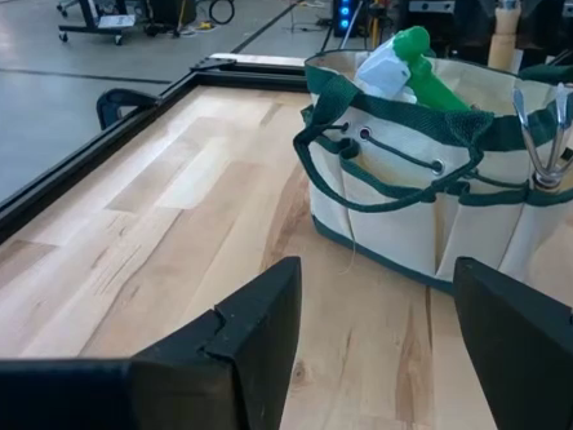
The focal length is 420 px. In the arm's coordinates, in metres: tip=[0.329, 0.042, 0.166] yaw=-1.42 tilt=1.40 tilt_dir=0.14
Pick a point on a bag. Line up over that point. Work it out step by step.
Bag: at (429, 198)
Where the gripper would land: below the picture
Offset right in the picture ≈ 0.046 m
Offset up in the picture ≈ 0.141 m
Picture right, in the arm's axes = (cos(yaw), sin(yaw)) = (cos(-1.42), sin(-1.42)) = (0.150, -0.989)
Picture up, in the arm's axes = (-sin(yaw), cos(yaw)) = (0.989, 0.150)
Move = offset right × picture right + offset up × picture up = 0.046 × (0.150, -0.989) + 0.141 × (0.989, 0.150) = (0.146, -0.024) m
Goal = tip + move = (0.329, 0.042) + (0.146, -0.024) = (0.475, 0.018) m
Distance to move = √(0.146² + (-0.024)²) = 0.148 m
Lined up already (within 0.02 m)? 0.148 ≥ 0.02, so no
